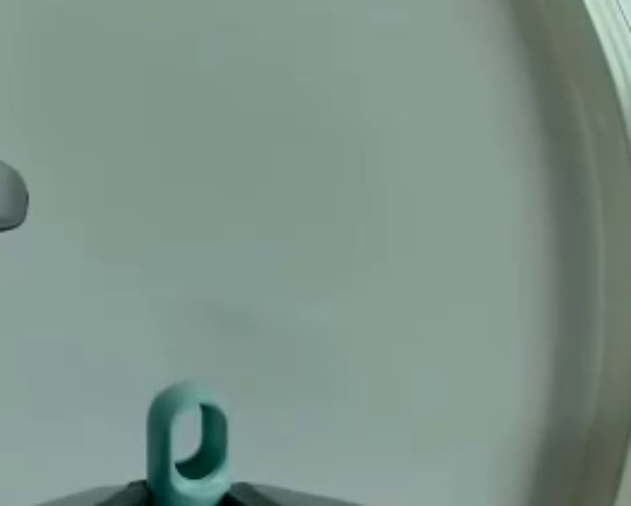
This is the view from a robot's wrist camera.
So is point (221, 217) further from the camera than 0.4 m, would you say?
no
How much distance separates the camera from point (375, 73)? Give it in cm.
22.9
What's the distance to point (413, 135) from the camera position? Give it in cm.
22.6
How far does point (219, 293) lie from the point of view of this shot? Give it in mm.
190
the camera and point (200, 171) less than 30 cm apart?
yes
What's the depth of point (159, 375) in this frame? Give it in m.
0.177
